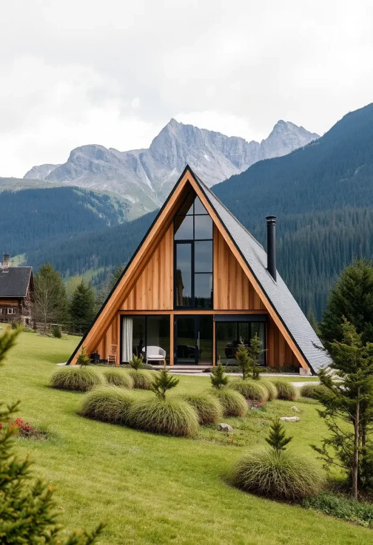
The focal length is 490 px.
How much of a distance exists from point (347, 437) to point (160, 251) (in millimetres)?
14904

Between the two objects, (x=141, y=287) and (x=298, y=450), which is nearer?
(x=298, y=450)

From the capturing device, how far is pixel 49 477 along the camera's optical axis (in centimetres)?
574

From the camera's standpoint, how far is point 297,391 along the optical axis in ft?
47.5

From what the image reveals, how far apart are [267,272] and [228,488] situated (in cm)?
1905

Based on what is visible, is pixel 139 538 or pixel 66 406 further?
pixel 66 406

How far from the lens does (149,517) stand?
5.23 metres

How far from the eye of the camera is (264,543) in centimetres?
513

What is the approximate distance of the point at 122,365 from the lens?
20281 mm

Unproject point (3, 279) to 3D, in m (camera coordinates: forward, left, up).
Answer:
(47.62, 17.78, -0.70)

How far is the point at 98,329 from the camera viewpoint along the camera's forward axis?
1977 cm

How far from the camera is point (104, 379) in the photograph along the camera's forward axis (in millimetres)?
12125

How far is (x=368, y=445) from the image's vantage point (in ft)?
23.9

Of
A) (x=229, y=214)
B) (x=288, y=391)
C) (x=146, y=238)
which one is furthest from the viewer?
(x=229, y=214)

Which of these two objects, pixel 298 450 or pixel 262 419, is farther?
pixel 262 419

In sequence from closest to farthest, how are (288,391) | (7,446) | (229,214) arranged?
(7,446)
(288,391)
(229,214)

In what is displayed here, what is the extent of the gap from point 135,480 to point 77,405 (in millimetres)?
4020

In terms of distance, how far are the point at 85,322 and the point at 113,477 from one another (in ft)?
138

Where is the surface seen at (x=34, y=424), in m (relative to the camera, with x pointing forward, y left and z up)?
(7.73, 2.40, -2.40)

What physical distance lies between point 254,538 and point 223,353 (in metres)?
15.9

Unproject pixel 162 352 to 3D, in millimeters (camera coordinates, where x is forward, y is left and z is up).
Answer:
(21266, 1062, -3450)

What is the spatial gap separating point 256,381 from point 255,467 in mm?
6772

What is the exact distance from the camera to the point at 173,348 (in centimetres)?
2111
